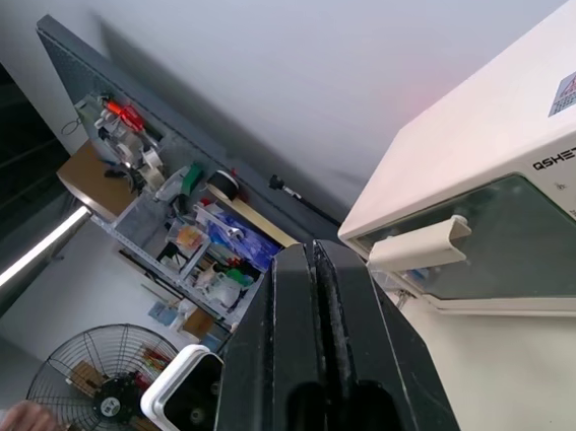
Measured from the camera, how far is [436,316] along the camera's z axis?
0.59m

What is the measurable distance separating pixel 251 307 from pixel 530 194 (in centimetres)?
26.7

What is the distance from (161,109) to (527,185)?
914 mm

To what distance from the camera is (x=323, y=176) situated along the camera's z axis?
0.97 m

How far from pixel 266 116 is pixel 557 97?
731 millimetres

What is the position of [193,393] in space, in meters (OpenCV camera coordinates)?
(-0.053, 0.100, 0.223)

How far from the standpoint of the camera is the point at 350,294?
0.229ft

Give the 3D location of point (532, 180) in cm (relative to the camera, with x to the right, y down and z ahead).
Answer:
(16.1, -2.3, 26.2)

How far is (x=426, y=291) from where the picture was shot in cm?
52.5

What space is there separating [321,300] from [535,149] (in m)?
0.23

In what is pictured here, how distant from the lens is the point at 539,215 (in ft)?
0.93

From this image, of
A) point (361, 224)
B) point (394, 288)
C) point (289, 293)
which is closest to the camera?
point (289, 293)

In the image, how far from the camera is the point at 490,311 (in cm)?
45.0

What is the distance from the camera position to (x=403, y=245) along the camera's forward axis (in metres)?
0.38

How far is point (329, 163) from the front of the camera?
924 mm

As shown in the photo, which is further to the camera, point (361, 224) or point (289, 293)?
point (361, 224)

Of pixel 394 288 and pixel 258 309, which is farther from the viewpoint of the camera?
pixel 394 288

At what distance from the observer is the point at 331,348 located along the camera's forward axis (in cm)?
6.7

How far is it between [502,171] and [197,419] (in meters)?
0.25

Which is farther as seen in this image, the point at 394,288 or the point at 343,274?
the point at 394,288

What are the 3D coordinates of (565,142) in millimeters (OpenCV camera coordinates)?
(159, -42, 228)

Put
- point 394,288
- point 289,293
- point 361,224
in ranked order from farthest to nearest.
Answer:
point 394,288
point 361,224
point 289,293
